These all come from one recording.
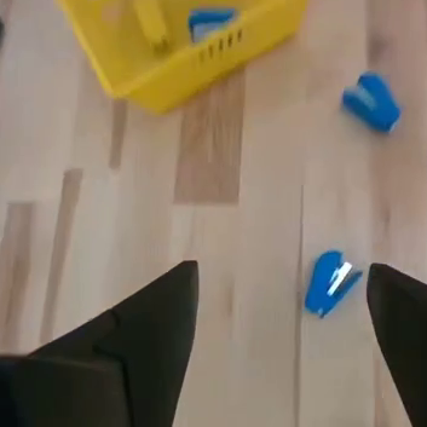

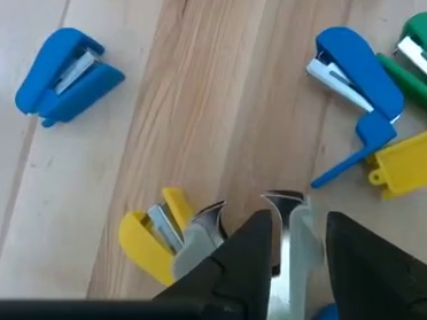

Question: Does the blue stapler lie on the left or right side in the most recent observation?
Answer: Left

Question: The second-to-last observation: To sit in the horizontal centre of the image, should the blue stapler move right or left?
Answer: Left

